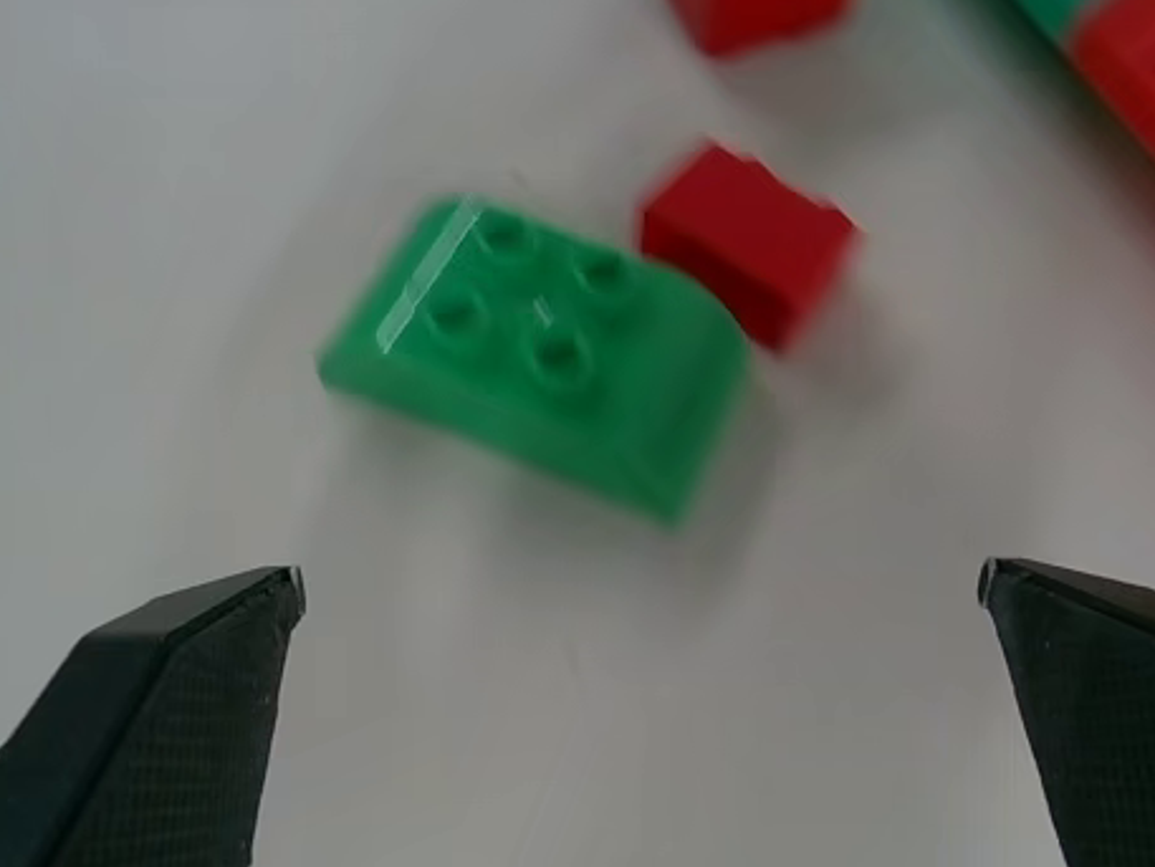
What width must the gripper clear to close on the green block located at (567,352)?
(A) 18 millimeters
(B) 34 millimeters
=> B
Tell me the distance between the camera and the green block located at (567,352).
(A) 78 millimeters
(B) 41 millimeters
(C) 147 millimeters
=> C
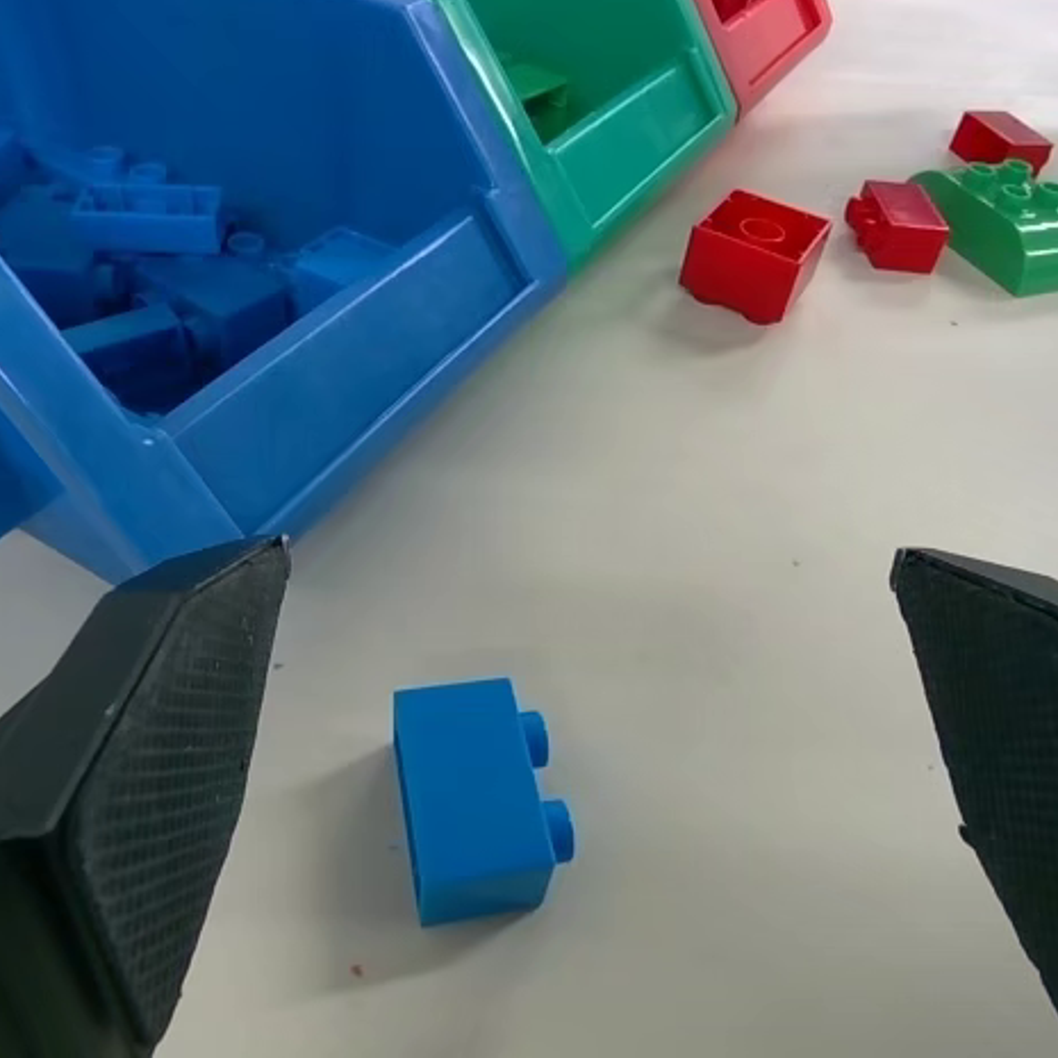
What width must the gripper clear to close on the red block located at (754,251)?
(A) 34 millimeters
(B) 20 millimeters
(C) 56 millimeters
=> A
Tell me the distance between the camera and the red block located at (754,251).
(A) 529 millimeters
(B) 110 millimeters
(C) 50 millimeters
(D) 241 millimeters
=> D
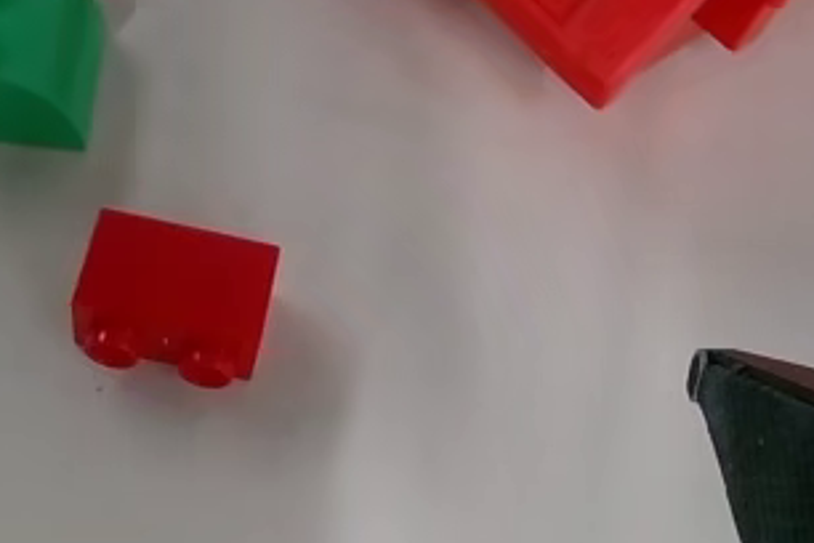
Tell me the distance between the camera and the red block located at (166,294).
(A) 814 millimeters
(B) 487 millimeters
(C) 292 millimeters
(D) 175 millimeters
=> D
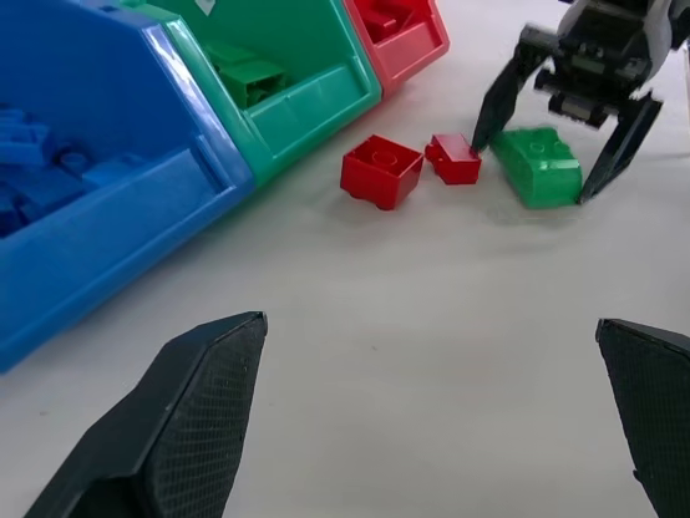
Tell me the distance between the camera and the blue block located at (142,211).
(A) 84 millimeters
(B) 161 millimeters
=> B
